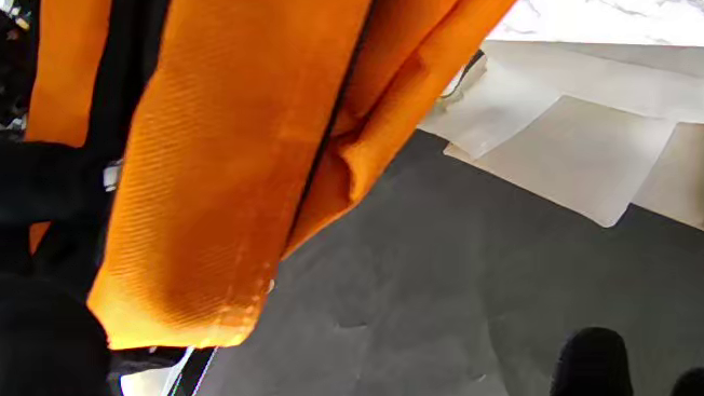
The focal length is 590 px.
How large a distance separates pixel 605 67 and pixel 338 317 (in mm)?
537

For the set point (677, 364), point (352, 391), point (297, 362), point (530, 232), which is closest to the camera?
point (677, 364)

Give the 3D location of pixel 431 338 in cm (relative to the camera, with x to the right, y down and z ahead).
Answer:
(10.7, 18.8, 76.9)

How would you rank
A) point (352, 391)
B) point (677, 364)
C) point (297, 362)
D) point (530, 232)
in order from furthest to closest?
point (297, 362)
point (352, 391)
point (530, 232)
point (677, 364)

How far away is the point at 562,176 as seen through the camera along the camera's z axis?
0.753m

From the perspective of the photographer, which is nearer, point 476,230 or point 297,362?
point 476,230

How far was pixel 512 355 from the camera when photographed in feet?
2.175

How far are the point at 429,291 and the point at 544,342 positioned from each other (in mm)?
202

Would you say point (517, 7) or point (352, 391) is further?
point (352, 391)

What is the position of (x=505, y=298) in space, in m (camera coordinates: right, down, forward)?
(0.192, 0.125, 0.710)

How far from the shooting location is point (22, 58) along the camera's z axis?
25.4cm

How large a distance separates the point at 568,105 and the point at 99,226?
29.00 inches

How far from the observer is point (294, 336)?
40.26 inches

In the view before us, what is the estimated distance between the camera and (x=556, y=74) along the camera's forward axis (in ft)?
2.663

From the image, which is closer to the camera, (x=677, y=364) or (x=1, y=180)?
(x=1, y=180)

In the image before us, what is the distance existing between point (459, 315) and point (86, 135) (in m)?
0.616

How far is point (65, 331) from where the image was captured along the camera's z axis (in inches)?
3.15

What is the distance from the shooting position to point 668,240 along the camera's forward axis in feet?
2.024

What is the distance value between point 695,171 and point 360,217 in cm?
53.3

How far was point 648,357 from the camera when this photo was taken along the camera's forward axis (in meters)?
0.561

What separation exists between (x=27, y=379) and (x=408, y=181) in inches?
35.18

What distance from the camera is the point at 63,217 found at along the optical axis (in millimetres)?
189

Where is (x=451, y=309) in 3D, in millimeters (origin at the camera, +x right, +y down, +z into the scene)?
(133, 147, 761)
